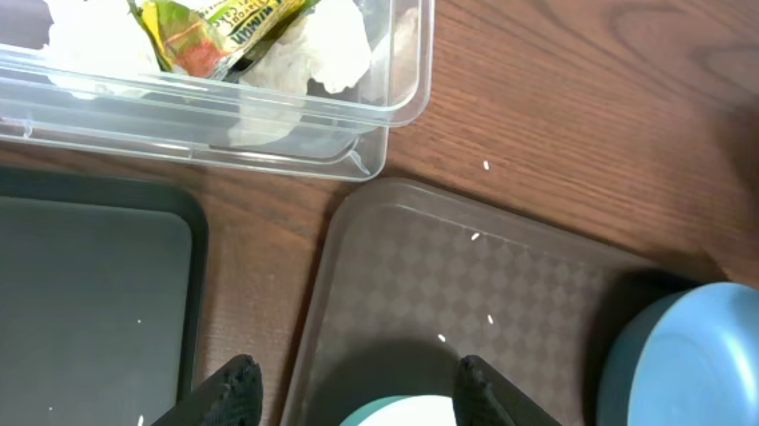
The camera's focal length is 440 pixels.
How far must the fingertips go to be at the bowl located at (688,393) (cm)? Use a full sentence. The bowl located at (688,393) is located 38.1 cm from the end effector's fingertips.
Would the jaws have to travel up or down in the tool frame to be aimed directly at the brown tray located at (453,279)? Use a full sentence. To aim directly at the brown tray located at (453,279), the end effector must shift, in its own frame, down.
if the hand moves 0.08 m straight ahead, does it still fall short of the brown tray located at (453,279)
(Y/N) Y
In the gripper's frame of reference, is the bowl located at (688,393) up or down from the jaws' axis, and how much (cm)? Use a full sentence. The gripper's vertical error to the bowl located at (688,393), expressed in its own frame, is 20.1 cm down.
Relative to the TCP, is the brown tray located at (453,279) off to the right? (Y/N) Y
